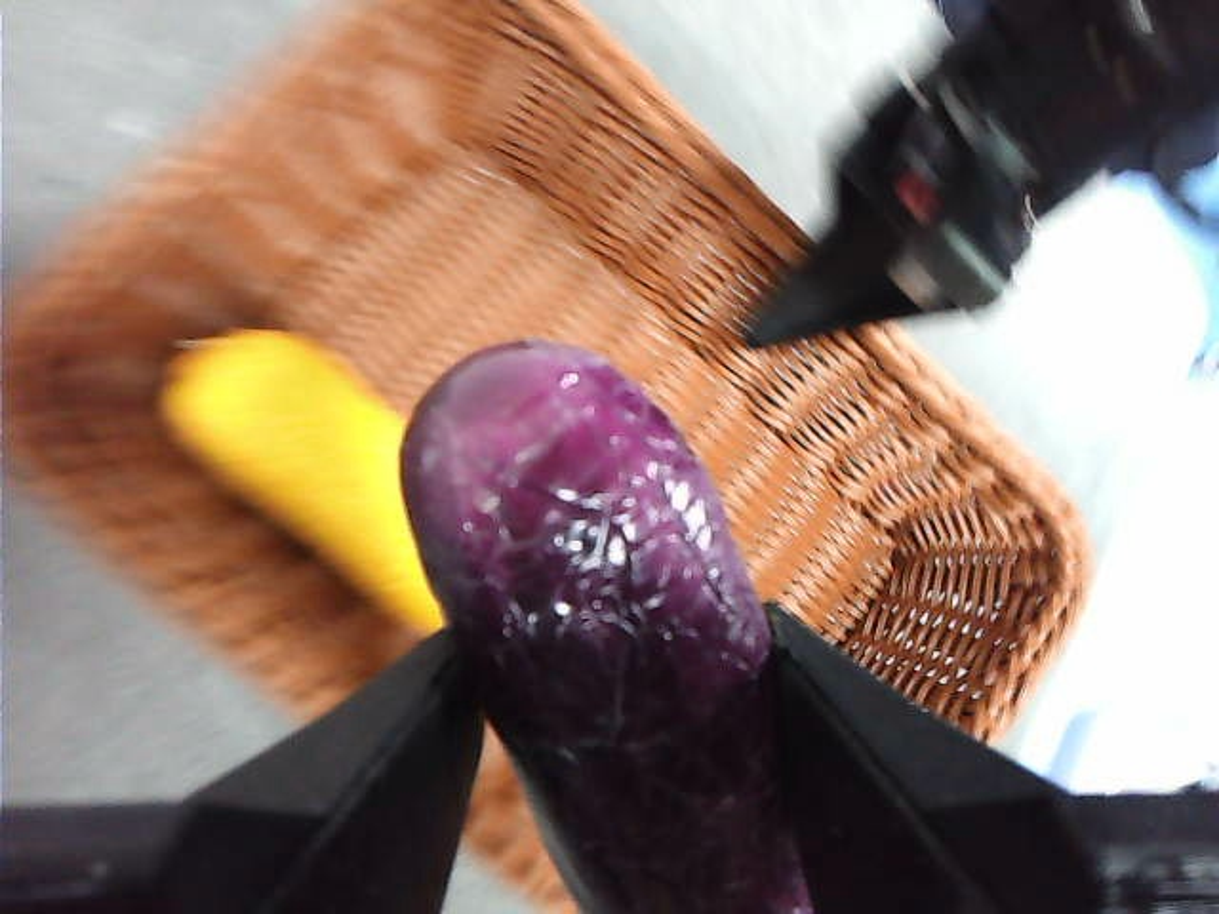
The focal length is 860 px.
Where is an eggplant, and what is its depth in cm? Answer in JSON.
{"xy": [593, 631], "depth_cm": 9.9}
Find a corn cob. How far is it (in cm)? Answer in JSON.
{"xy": [307, 448], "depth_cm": 27.3}
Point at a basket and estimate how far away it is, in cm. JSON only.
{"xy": [574, 286], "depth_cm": 34.5}
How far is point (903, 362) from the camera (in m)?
0.312
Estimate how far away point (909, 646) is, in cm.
34.9
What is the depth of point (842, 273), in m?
0.266
